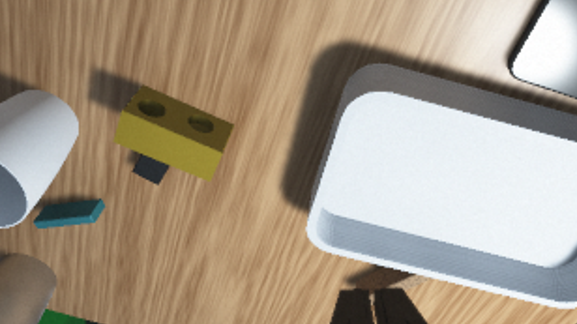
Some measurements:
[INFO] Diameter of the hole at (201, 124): 0.019 m
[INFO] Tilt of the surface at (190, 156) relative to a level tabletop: 0 deg
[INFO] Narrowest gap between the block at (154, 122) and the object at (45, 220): 0.093 m
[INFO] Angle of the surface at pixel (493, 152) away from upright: 90 deg
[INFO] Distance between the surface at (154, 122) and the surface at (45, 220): 0.156 m
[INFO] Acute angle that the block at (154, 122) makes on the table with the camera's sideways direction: 24 deg
